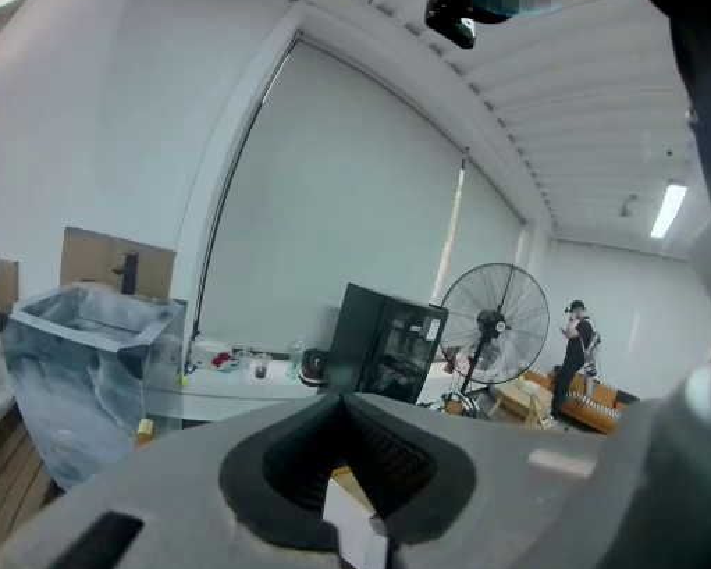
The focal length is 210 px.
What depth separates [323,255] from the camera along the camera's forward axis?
4.288ft

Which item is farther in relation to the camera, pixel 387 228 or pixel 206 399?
pixel 387 228

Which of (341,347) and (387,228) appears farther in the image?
(387,228)

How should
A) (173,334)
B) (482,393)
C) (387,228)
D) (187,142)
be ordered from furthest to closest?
(482,393)
(387,228)
(187,142)
(173,334)

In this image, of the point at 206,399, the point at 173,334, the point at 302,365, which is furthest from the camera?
the point at 302,365

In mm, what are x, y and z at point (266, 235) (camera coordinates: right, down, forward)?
(-503, -281, 1116)

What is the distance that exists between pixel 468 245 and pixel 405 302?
1606 mm

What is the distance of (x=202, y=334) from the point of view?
100.1 centimetres

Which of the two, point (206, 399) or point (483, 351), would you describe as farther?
point (483, 351)

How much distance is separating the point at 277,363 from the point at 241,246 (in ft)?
2.51

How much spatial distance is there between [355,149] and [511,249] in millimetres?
2626

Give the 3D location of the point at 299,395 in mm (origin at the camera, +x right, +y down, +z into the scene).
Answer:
(-333, 683, 1157)

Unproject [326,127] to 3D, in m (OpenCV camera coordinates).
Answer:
(-0.171, -1.008, 1.158)

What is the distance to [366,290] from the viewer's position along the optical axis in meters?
0.98

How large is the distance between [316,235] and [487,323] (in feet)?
4.05

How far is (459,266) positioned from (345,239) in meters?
1.31

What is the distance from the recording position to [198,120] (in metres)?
0.66

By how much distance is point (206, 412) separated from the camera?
888 mm

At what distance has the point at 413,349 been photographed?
940 mm

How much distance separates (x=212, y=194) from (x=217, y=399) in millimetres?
1057

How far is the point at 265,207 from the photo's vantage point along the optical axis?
3.556 feet

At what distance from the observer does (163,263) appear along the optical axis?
0.69 metres

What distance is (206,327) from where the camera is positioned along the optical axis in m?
1.03
